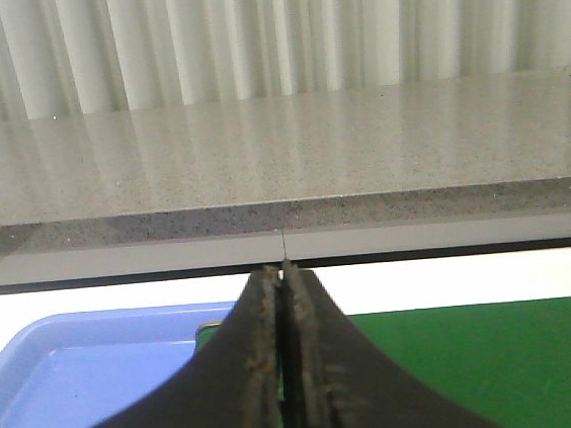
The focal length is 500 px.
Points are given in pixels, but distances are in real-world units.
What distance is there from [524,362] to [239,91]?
0.829 metres

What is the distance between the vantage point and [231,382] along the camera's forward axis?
68mm

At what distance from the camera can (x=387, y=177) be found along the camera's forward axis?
0.600 meters

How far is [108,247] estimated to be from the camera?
0.605 m

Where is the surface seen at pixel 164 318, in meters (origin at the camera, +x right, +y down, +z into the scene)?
(-0.121, 0.104, 0.505)

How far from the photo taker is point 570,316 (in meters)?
0.386

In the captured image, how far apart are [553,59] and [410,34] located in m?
0.299

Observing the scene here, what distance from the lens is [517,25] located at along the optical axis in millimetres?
1005

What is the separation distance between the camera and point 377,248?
60.5cm

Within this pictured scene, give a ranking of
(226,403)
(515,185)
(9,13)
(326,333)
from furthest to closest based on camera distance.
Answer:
(9,13) → (515,185) → (326,333) → (226,403)

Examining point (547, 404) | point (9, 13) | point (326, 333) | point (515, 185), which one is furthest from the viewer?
point (9, 13)

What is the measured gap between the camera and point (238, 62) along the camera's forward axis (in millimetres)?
1015

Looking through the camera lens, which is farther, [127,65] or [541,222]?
[127,65]

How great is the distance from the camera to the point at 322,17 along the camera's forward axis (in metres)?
0.996

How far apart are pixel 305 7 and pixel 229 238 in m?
0.607

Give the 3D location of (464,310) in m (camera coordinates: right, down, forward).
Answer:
(0.141, 0.076, 0.403)

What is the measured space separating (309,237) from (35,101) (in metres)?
0.782

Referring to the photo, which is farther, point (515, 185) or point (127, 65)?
point (127, 65)

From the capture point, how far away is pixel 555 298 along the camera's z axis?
40.5 cm

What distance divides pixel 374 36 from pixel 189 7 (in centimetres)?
37.7

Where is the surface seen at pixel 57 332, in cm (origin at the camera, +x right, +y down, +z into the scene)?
(-23.1, 11.9, 51.2)

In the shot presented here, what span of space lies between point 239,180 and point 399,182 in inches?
7.95
